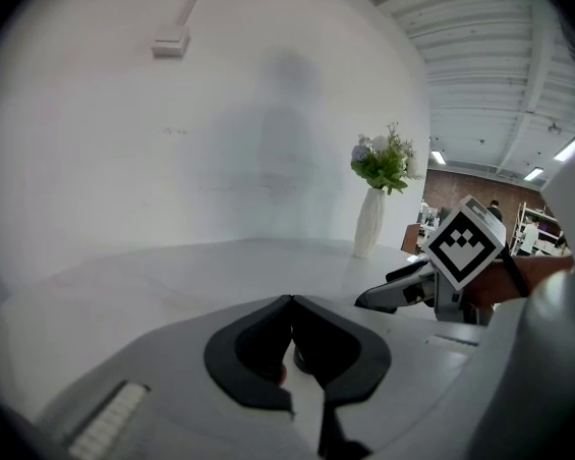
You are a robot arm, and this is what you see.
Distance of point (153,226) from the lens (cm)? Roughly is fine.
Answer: It's roughly 35 cm from the lens.
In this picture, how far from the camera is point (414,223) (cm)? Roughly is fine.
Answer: I'd estimate 127 cm.
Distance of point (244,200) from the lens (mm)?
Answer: Depth: 457 mm.
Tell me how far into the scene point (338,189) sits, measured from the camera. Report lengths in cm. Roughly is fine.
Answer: Somewhere near 63 cm.
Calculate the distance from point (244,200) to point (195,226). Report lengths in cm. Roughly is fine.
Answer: ~16 cm
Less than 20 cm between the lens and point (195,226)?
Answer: no
